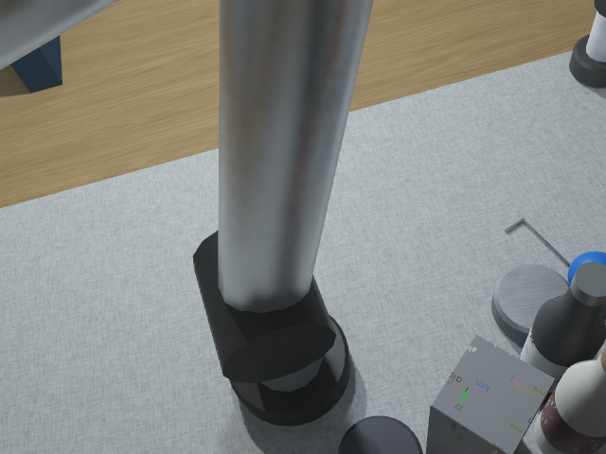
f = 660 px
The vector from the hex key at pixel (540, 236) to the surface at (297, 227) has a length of 17.5 inches.
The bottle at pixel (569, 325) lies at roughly 21.8 inches from the camera.
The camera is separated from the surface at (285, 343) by 21.8 inches.
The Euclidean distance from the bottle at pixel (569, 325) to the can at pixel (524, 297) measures 6.5 inches.
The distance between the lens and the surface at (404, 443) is 25.8 inches.
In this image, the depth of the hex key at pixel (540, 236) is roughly 31.0 inches.
